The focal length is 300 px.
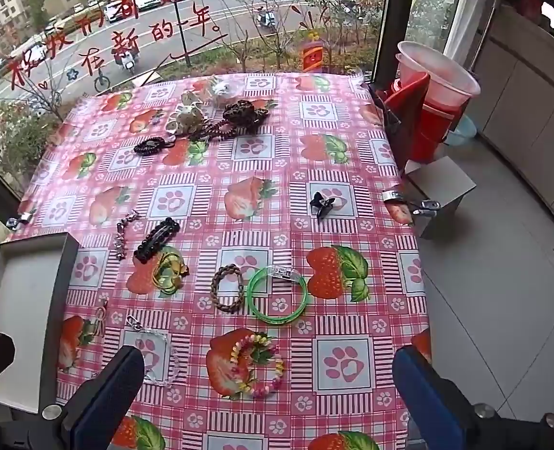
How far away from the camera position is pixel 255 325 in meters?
0.352

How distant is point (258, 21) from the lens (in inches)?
34.34

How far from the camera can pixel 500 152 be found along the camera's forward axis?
132.1 centimetres

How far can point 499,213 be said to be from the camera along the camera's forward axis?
45.25 inches

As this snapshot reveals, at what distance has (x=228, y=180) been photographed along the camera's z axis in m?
0.489

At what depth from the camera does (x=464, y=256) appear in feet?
3.339

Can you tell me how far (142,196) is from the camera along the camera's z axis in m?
0.476

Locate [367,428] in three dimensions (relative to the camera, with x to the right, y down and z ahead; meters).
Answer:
(0.111, 0.235, 0.275)

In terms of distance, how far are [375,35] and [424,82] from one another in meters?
0.632

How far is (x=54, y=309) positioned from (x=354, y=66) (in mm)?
1458

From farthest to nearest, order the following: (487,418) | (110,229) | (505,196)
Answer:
(505,196) → (110,229) → (487,418)

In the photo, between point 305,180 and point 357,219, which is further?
point 305,180

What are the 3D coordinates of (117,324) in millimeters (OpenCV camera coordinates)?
(-222, 132, 351)

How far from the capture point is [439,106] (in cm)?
101.8

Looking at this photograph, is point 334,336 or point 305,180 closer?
point 334,336

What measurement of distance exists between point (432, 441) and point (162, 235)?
421 mm

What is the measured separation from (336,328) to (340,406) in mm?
99

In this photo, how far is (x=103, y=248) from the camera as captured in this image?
1.375 ft

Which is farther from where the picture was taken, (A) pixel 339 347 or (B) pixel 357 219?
(B) pixel 357 219

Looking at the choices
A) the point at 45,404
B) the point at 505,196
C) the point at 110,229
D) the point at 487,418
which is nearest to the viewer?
the point at 487,418

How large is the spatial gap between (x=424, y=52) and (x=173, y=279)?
140.3 centimetres

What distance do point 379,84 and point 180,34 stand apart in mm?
1058

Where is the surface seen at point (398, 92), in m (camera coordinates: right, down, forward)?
(0.350, -0.394, 0.749)
